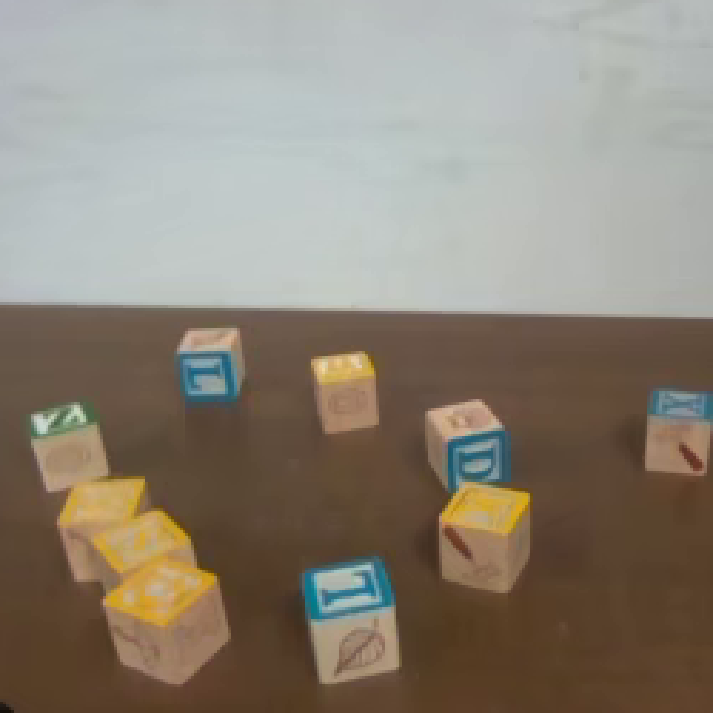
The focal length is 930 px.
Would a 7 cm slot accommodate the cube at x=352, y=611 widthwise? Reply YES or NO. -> YES
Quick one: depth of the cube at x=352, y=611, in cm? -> 32.5 cm
